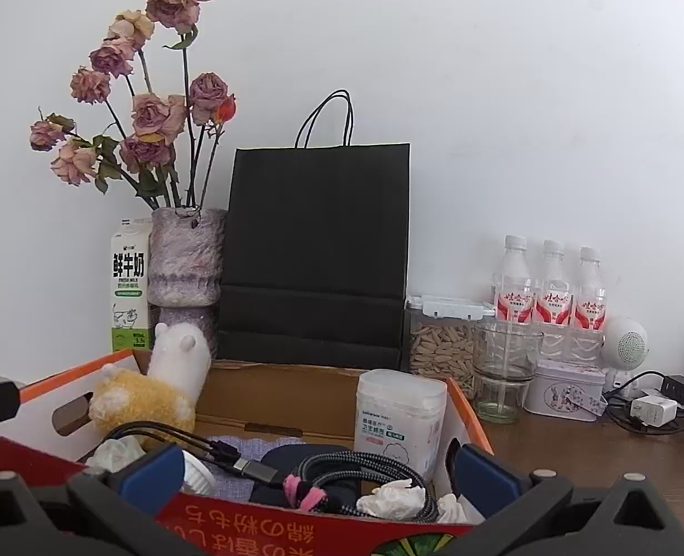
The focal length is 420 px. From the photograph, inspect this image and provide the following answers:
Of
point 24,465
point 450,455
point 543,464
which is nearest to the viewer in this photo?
point 24,465

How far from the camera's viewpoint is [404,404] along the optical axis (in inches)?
11.10

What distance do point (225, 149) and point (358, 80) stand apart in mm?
251

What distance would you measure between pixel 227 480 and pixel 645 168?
29.13 inches

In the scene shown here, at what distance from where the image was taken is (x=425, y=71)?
608mm

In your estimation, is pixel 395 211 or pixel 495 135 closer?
pixel 395 211

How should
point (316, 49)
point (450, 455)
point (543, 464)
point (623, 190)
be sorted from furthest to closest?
point (316, 49)
point (623, 190)
point (543, 464)
point (450, 455)

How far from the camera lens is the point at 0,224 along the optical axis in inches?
31.78

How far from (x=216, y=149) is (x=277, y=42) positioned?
227 mm

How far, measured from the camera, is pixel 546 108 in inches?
22.61

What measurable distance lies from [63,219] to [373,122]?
0.671m

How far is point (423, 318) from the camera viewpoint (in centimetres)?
51.6

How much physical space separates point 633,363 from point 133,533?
651mm

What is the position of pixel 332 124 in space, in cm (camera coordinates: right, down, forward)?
(-1.2, -24.4, 62.6)

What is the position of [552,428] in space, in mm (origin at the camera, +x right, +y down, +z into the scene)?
(252, 166, 421)

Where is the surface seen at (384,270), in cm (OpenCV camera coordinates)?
(5.3, -1.0, 51.6)

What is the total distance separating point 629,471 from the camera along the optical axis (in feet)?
0.993

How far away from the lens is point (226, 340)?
56.3 cm

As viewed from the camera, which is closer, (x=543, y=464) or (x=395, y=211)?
(x=543, y=464)

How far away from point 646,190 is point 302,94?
590 mm

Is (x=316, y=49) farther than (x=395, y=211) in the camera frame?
Yes

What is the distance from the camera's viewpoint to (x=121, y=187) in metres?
0.721

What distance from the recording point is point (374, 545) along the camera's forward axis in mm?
145
